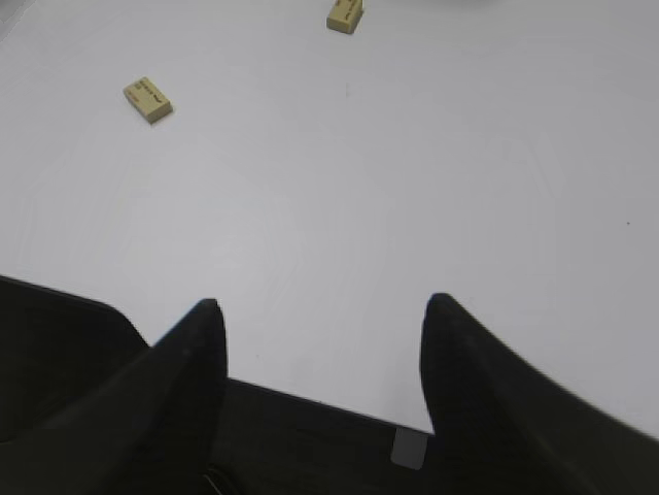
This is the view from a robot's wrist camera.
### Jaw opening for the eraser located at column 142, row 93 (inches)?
0.9 in

